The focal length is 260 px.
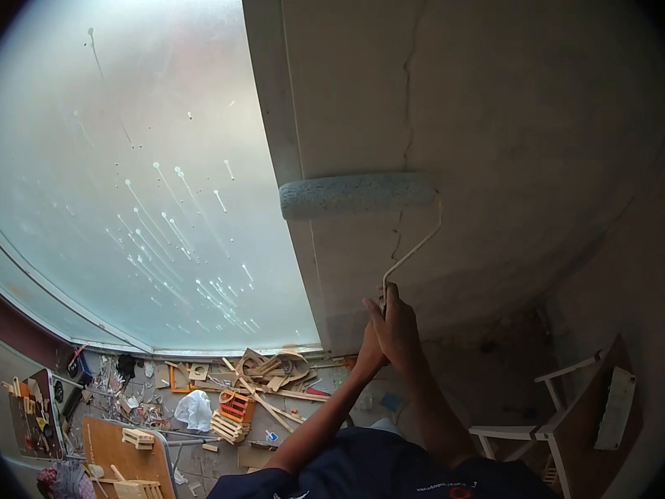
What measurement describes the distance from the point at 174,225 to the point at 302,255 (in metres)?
0.308

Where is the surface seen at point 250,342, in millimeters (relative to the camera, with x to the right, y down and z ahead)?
(-472, 533, 1340)

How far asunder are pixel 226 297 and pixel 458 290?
2.772ft

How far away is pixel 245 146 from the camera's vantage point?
37.8 centimetres

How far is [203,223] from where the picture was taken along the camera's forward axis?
51.0 centimetres

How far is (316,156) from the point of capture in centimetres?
34.3

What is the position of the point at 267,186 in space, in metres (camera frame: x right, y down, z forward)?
(-0.121, -0.118, 0.457)

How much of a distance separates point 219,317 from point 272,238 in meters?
0.590

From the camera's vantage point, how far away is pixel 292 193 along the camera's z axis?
0.338 metres

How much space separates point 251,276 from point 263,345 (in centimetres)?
85.5

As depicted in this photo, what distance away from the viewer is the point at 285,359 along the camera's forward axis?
1381 millimetres

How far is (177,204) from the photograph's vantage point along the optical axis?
1.481 ft

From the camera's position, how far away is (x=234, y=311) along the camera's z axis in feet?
3.013

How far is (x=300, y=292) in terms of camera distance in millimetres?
836

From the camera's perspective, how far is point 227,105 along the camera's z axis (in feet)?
1.015

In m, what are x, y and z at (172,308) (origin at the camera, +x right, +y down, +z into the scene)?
(-0.646, 0.238, 0.864)

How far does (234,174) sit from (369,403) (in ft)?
4.564
